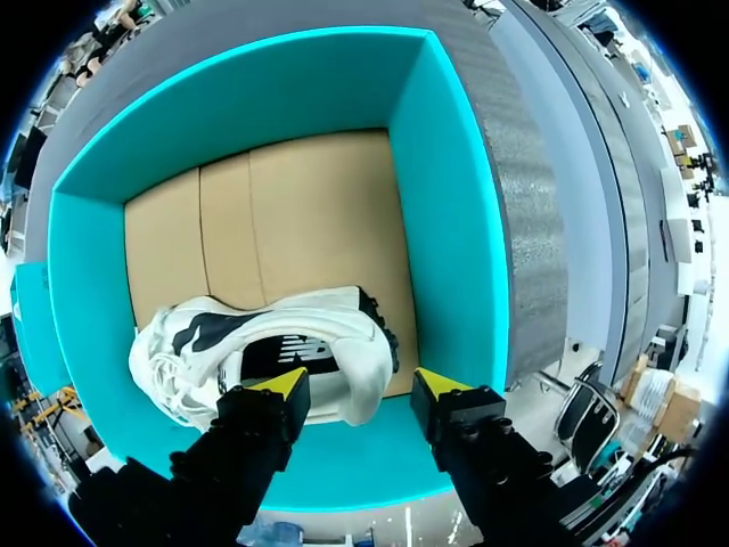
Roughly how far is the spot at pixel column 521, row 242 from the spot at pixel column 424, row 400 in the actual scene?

roughly 252 millimeters

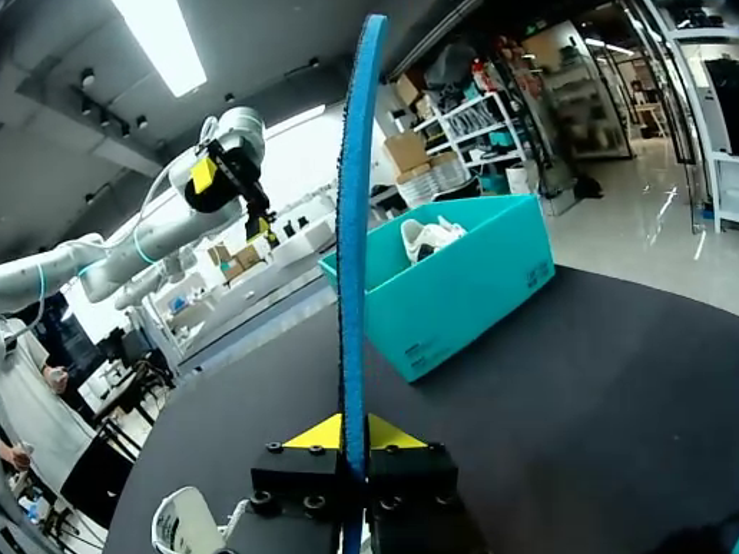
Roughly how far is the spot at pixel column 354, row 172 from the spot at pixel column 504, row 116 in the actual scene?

roughly 3304 millimeters

